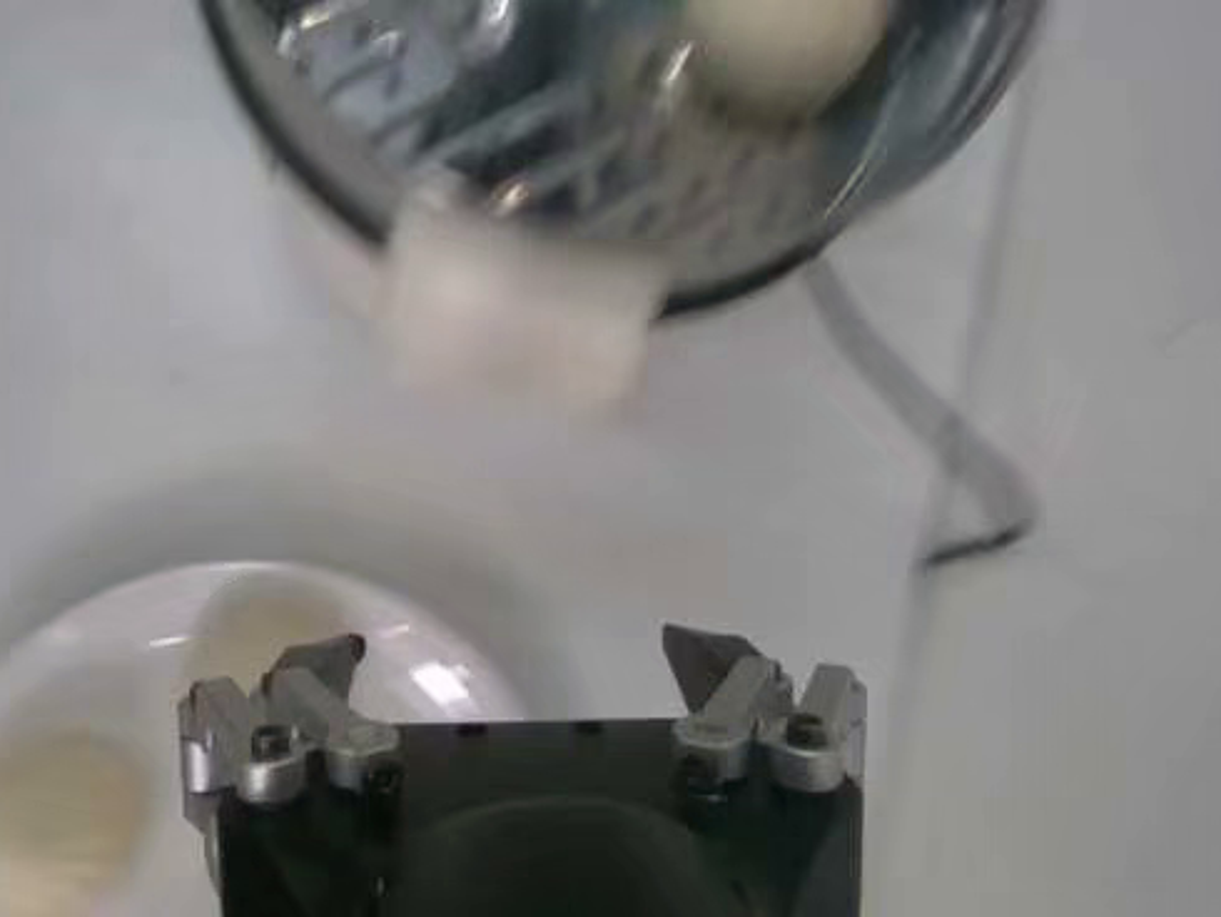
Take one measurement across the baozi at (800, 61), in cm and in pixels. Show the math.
True size ≈ 5.9 cm
Endpoints: (701, 61), (865, 61)
Size in pixels = 865 - 701 = 164 px
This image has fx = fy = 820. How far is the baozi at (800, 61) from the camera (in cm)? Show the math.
Depth = focal length * true size / size in pixels = 820 * 5.9 / 164 = 29.5 cm
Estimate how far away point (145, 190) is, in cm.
43.1
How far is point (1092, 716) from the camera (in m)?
0.479
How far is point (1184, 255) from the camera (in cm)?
52.0
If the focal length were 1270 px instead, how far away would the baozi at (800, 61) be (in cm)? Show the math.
Depth = focal length * true size / size in pixels = 1270 * 5.9 / 164 = 45.7 cm
